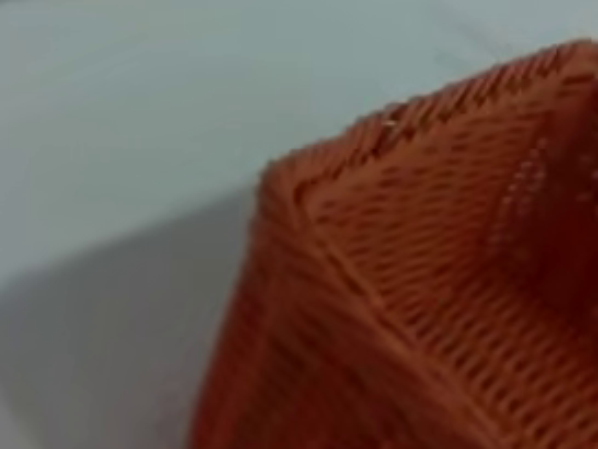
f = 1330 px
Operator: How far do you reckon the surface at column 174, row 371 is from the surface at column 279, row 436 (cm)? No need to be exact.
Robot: 9 centimetres
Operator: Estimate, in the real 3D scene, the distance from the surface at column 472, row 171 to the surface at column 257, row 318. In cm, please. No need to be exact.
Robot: 17 centimetres
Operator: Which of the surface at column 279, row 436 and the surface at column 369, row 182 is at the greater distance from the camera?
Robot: the surface at column 369, row 182
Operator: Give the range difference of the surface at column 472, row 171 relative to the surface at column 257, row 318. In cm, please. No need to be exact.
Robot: 15 centimetres
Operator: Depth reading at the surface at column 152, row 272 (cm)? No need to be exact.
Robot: 42 centimetres
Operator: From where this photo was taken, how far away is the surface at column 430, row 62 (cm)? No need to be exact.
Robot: 67 centimetres
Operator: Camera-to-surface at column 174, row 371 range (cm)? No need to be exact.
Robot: 40 centimetres
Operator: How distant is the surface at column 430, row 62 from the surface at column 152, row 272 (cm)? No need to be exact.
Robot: 29 centimetres
